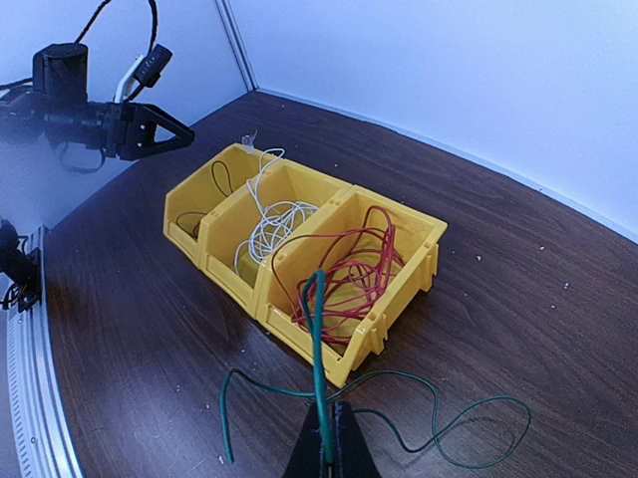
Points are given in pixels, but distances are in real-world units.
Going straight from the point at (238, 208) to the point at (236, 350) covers 0.173 m.
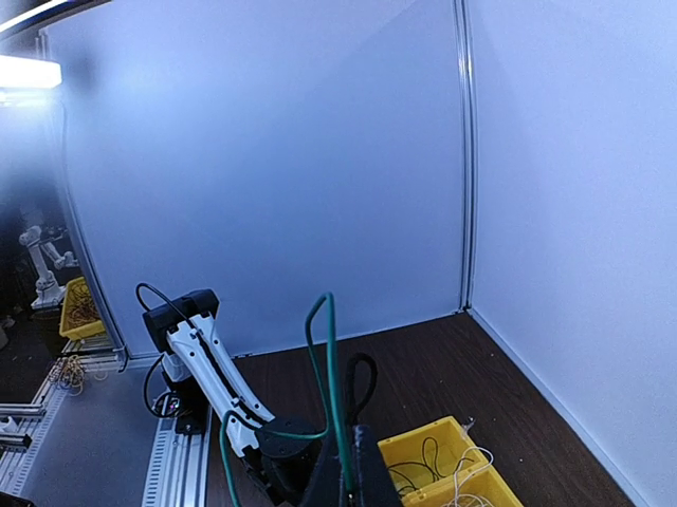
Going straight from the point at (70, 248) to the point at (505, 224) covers 1.494 m.
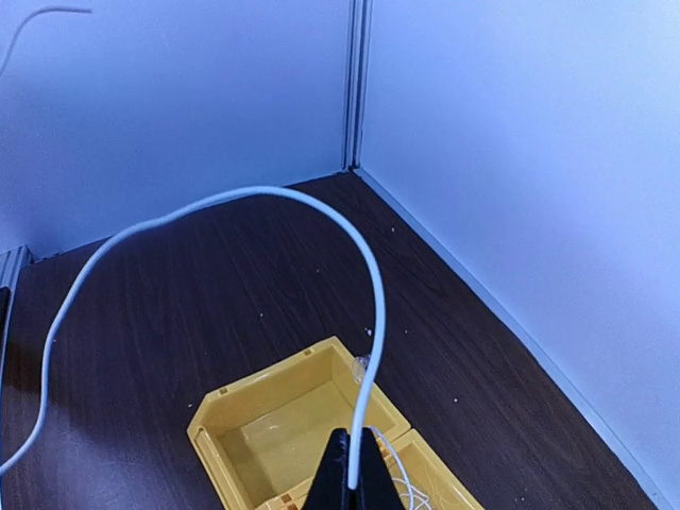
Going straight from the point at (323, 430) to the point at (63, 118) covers 0.599 m.
